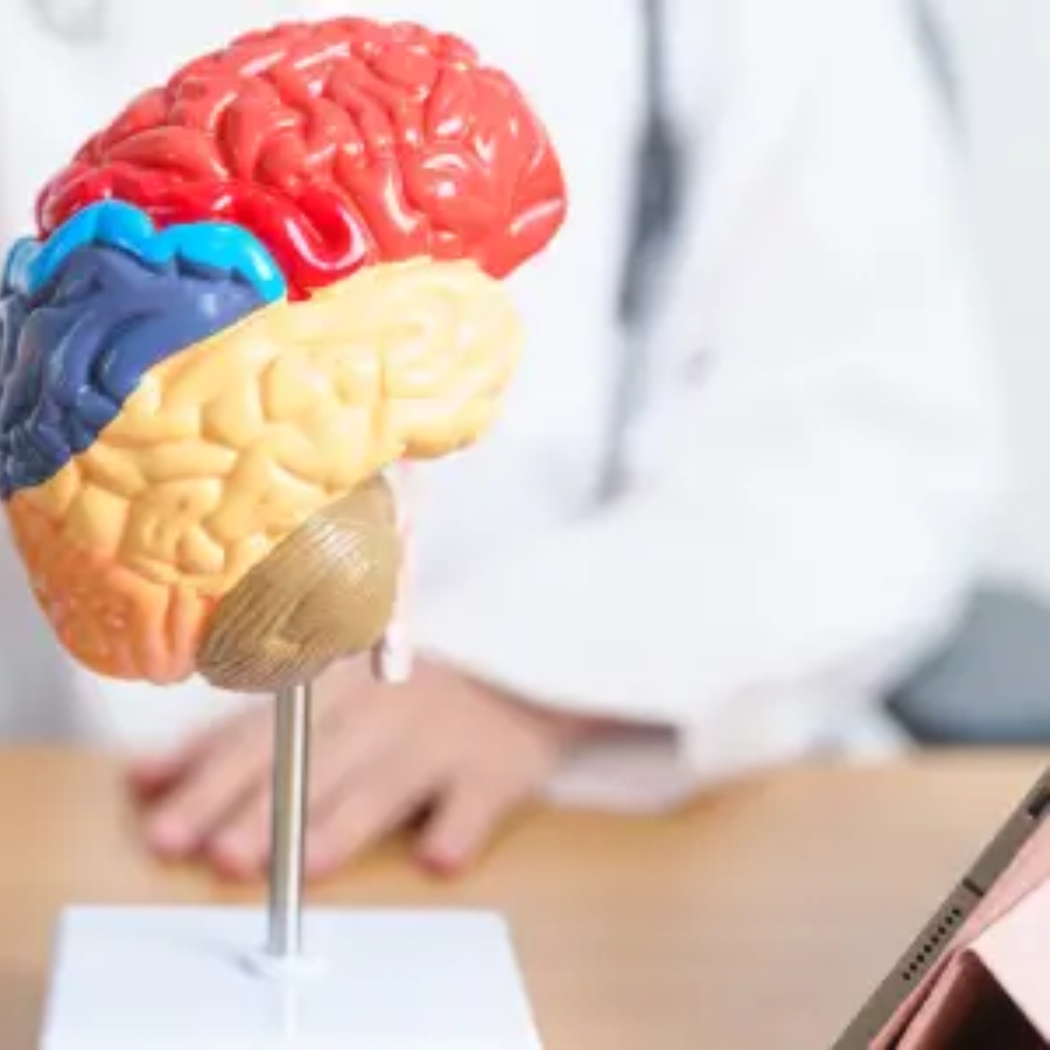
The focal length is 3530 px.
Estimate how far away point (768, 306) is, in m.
1.122
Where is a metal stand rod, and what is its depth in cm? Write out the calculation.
Location: (288, 820)
Endpoints: (285, 957), (292, 687)
Span in pixels = √((292 − 285)² + (957 − 687)²) = 270 px
Real span ≈ 6.3 cm
Distance = focal length × real span ÷ span in pixels = 3530 × 6.3 ÷ 270 = 82.4 cm
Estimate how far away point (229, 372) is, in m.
0.740
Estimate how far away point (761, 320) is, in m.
1.123
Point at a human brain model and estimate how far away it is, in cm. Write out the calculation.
Location: (257, 348)
Endpoints: (96, 670), (425, 33)
Span in pixels = √((425 − 96)² + (670 − 33)²) = 717 px
Real span ≈ 15.3 cm
Distance = focal length × real span ÷ span in pixels = 3530 × 15.3 ÷ 717 = 75.3 cm
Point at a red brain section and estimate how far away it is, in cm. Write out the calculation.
Location: (334, 152)
Endpoints: (89, 145), (558, 166)
Span in pixels = √((558 − 89)² + (166 − 145)²) = 469 px
Real span ≈ 10.1 cm
Distance = focal length × real span ÷ span in pixels = 3530 × 10.1 ÷ 469 = 76.0 cm
